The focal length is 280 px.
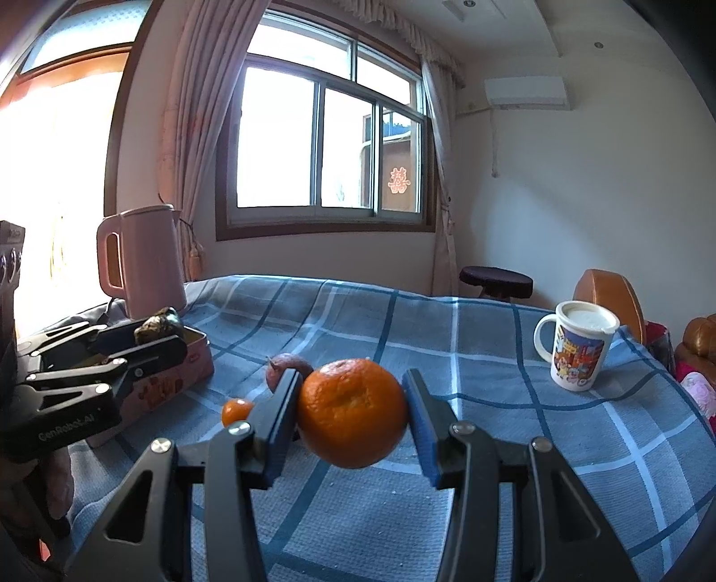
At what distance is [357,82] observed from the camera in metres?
1.440

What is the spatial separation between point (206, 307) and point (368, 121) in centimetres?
187.0

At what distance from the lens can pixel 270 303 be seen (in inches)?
18.77

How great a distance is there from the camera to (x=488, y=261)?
2326 mm

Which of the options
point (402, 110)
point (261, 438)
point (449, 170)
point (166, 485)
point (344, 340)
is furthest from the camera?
point (449, 170)

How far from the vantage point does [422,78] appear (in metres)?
1.813

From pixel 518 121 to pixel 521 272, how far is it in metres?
1.415

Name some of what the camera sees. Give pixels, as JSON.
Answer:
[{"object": "purple-brown fruit", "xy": [287, 365]}]

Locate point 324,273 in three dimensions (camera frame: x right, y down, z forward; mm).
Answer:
(-150, -200, 1647)

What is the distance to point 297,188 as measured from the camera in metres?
1.492

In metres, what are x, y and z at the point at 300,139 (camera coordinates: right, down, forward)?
(-0.289, -0.992, 1.401)

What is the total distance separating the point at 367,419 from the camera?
0.297 feet

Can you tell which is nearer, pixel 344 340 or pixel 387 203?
pixel 344 340

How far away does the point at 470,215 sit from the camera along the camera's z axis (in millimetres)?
2352

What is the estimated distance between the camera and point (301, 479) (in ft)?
0.574

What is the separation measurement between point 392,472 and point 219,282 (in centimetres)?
51.3

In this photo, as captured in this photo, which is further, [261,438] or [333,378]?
[333,378]

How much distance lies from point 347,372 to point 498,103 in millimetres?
2782
